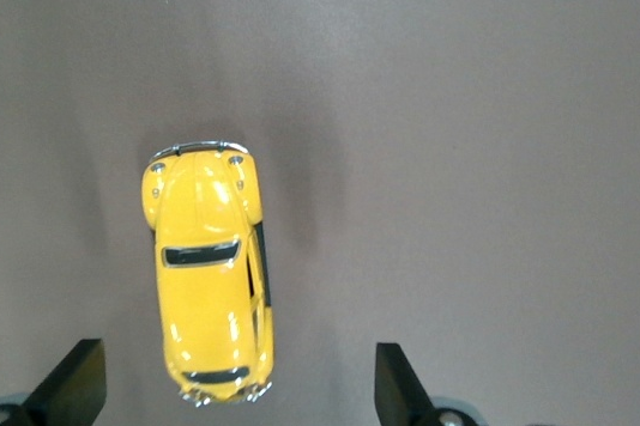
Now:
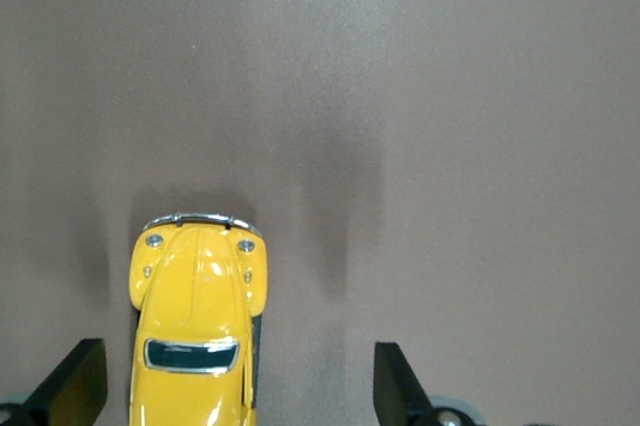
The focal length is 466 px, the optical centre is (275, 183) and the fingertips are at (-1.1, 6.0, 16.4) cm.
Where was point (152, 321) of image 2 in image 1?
[166, 232]
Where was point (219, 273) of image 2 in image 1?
[216, 185]
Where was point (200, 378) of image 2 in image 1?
[211, 270]
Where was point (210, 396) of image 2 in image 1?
[222, 286]
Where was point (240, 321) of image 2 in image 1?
[239, 222]
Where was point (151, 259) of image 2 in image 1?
[157, 182]
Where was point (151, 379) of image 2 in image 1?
[172, 278]
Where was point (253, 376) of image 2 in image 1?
[261, 273]
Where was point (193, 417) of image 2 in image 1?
[212, 306]
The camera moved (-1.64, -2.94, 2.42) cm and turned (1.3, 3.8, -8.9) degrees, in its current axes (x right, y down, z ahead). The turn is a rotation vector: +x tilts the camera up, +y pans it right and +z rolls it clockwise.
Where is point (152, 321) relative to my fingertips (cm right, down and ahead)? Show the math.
Match in image 1: (166, 232)
Lens distortion: small
Without the rotation = (166, 232) rotated by (-1.3, -3.8, 8.9) degrees = (125, 223)
Shift in y = 223 - 321 = -98 px
Pixels from centre = 223 - 183 = 40 px
Depth = (focal length * move down - pixels from centre * move ahead) / shift = (466 * (-2.94) - 40 * 2.42) / (-98) = (-1370.04 - 96.8) / (-98) = -1466.84 / (-98) = 15.0 cm
Right of the camera = (x - centre x) * depth / focal length = (152 - 275) * 15.0 / 466 = -4.0 cm
Down from the camera = (y - centre y) * depth / focal length = (321 - 183) * 15.0 / 466 = 4.4 cm
From the fingertips = (right, down, depth) - fingertips = (-4.0, 4.4, 15.0) - (-1.1, 6.0, 16.4) = (-2.9, -1.6, -1.4) cm
If I closed now, would that point be between the fingertips? maybe
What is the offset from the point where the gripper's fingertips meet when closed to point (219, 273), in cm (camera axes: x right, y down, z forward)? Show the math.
Match in image 1: (216, 185)
Lens distortion: small
Without the rotation = (216, 185) rotated by (-1.3, -3.8, 8.9) degrees = (184, 184)
Shift in y = 184 - 273 = -89 px
Pixels from centre = 184 - 183 = 1 px
Depth = (focal length * move down - pixels from centre * move ahead) / shift = (466 * (-2.94) - 1 * 2.42) / (-89) = (-1370.04 - 2.42) / (-89) = -1372.46 / (-89) = 15.4 cm
Right of the camera = (x - centre x) * depth / focal length = (219 - 275) * 15.4 / 466 = -1.9 cm
Down from the camera = (y - centre y) * depth / focal length = (273 - 183) * 15.4 / 466 = 3.0 cm
From the fingertips = (right, down, depth) - fingertips = (-1.9, 3.0, 15.4) - (-1.1, 6.0, 16.4) = (-0.8, -3.0, -1.0) cm
If I closed now, would that point be between the fingertips? no
